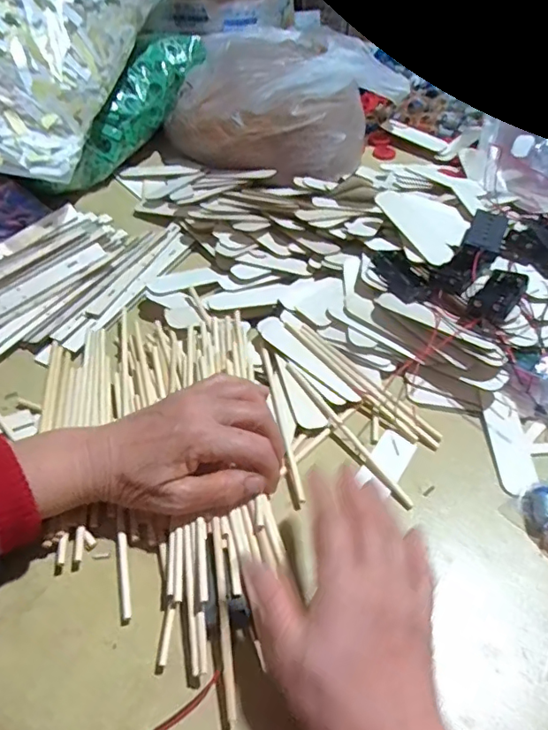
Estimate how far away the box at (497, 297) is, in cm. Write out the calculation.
Opposite edges: (517, 272), (478, 321)
True size: about 5.3 cm
Size in the image = sqrt((517 - 478)^2 + (321 - 272)^2) = 63 px
Focal length: about 530 px
Depth = focal length * true size / size in the image = 530 * 5.3 / 63 = 44.6 cm
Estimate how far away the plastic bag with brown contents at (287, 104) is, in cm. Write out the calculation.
Opposite edges: (198, 64), (405, 98)
True size: about 27.2 cm
Size in the image = sqrt((405 - 198)^2 + (98 - 64)^2) = 210 px
Depth = focal length * true size / size in the image = 530 * 27.2 / 210 = 68.6 cm
